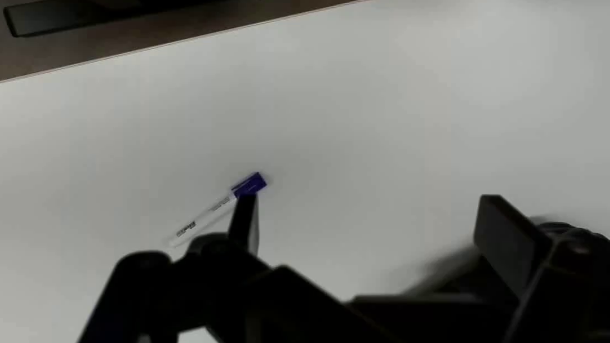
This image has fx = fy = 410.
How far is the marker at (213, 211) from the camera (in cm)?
48.6
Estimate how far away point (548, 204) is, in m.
0.577
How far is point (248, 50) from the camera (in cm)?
44.5
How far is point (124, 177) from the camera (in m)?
0.452
